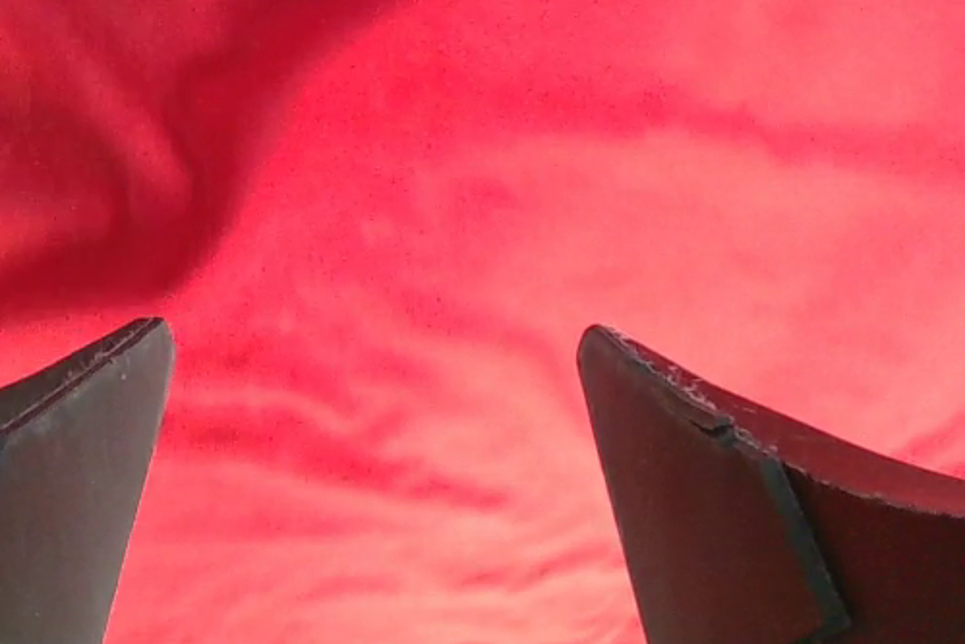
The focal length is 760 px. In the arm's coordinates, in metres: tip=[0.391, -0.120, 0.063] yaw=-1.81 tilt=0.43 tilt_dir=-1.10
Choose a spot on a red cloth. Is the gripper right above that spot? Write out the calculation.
Red cloth: pixel (378, 80)
Going straight down, the gripper lands at: (304, 202)
Offset right in the image ≈ 0.019 m
Offset up in the image ≈ 0.030 m
Image right, in the arm's axes = (cos(yaw), sin(yaw)) = (cos(-1.81), sin(-1.81)) = (-0.237, -0.972)
Image up, in the arm's axes = (-sin(yaw), cos(yaw)) = (0.972, -0.237)
Move = offset right × image right + offset up × image up = 0.019 × (-0.237, -0.972) + 0.030 × (0.972, -0.237) = (0.025, -0.026) m
Goal = tip + move = (0.391, -0.120) + (0.025, -0.026) = (0.416, -0.146) m
Distance to move = √(0.025² + (-0.026)²) = 0.036 m
Lined up (within 0.02 m)? 0.036 ≥ 0.02, so no
